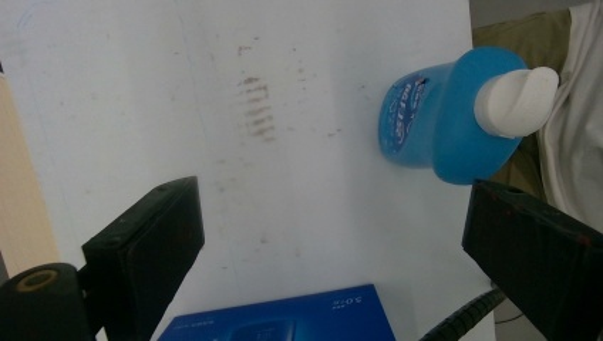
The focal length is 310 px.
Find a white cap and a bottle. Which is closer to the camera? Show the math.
White cap: pixel (515, 95), depth ≈ 14.5 cm
Bottle: pixel (464, 107), depth ≈ 16.9 cm
Compare the depths: 14.5 < 16.9
Closer: white cap
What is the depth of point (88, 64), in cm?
33.0
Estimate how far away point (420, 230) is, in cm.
35.6
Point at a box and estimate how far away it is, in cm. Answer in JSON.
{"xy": [336, 316], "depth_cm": 32.0}
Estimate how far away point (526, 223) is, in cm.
7.3
